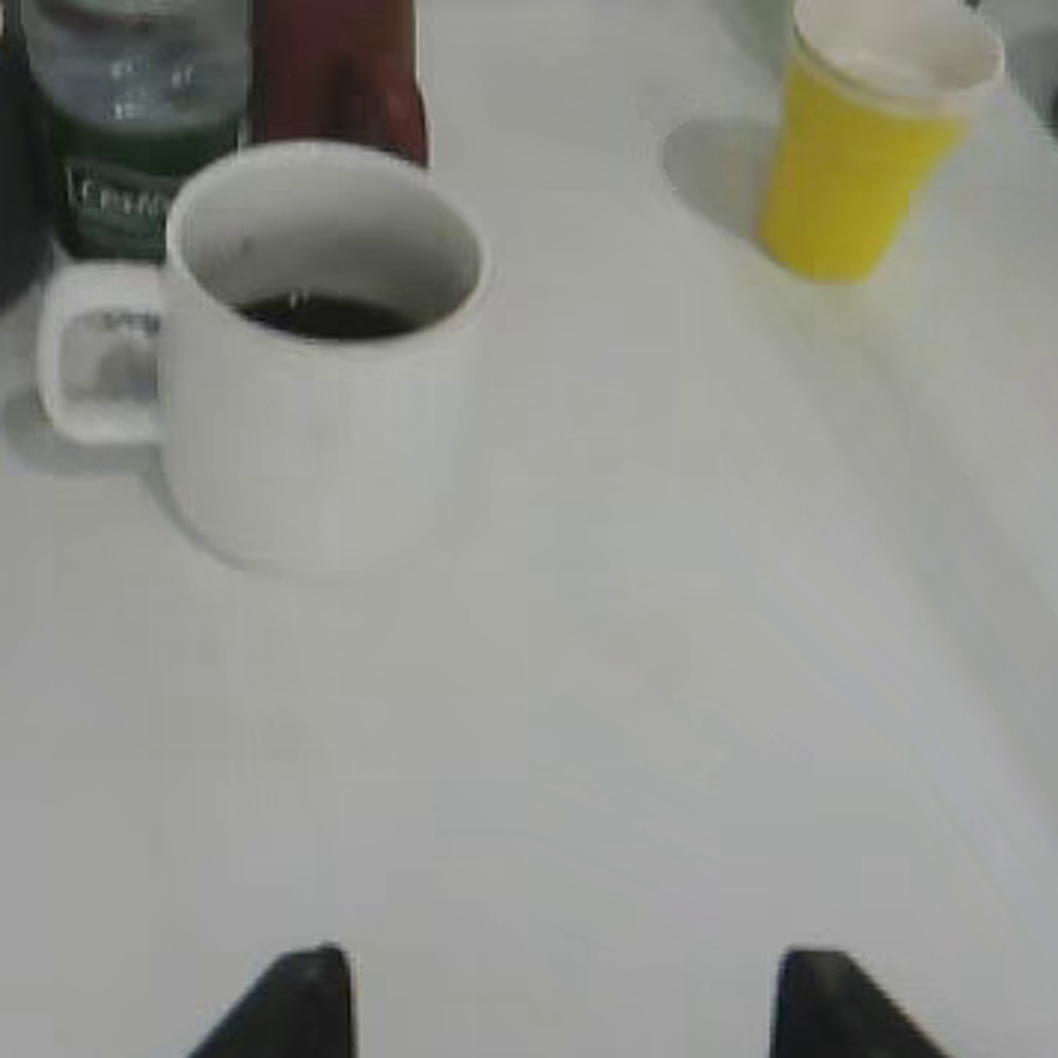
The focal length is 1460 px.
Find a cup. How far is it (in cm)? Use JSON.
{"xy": [313, 298], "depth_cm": 41.9}
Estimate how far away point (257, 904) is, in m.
0.353
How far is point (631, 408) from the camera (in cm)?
47.5
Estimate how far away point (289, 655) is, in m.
0.397
